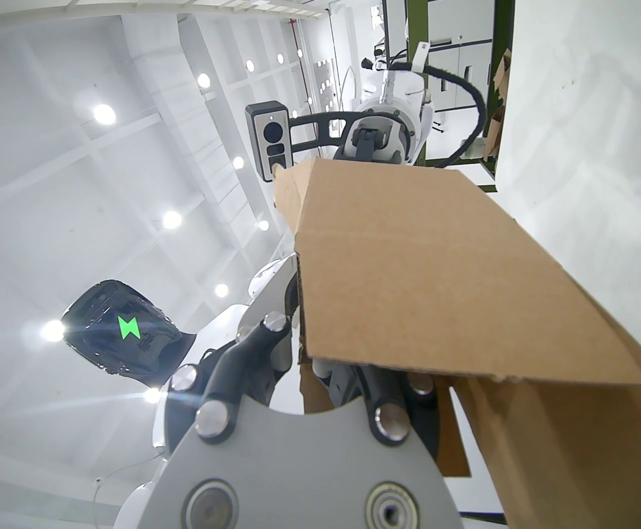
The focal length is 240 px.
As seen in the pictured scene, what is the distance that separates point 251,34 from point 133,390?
6.26m

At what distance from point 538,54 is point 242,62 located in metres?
5.25

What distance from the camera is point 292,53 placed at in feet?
17.71

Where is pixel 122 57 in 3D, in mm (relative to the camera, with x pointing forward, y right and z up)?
(2962, -2623, 2606)

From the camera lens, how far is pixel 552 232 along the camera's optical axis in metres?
0.32

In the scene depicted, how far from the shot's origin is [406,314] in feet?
0.24

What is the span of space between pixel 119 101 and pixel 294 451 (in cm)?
440.4

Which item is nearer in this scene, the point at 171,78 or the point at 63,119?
the point at 63,119

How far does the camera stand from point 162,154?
3.44m

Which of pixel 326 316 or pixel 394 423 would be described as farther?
pixel 326 316

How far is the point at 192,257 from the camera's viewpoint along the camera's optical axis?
3.79 metres

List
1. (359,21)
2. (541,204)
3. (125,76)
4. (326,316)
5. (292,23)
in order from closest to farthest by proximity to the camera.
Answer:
(326,316) < (541,204) < (125,76) < (359,21) < (292,23)

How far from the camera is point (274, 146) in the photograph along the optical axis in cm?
22.7

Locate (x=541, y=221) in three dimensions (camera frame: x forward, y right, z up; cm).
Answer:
(34.2, 34.1, 4.4)

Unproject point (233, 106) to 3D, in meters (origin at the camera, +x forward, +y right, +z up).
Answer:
(4.075, -1.438, 2.491)

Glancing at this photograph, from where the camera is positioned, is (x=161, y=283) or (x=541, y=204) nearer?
(x=541, y=204)

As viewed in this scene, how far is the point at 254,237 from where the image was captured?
15.700 ft

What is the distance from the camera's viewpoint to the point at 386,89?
23.0 cm

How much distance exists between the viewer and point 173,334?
52.0 cm

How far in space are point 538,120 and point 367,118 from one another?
1.049 feet

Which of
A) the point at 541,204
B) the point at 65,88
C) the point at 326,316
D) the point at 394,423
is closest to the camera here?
the point at 394,423

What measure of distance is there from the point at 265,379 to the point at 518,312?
8.7 cm

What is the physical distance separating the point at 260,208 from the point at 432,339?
496.0 centimetres
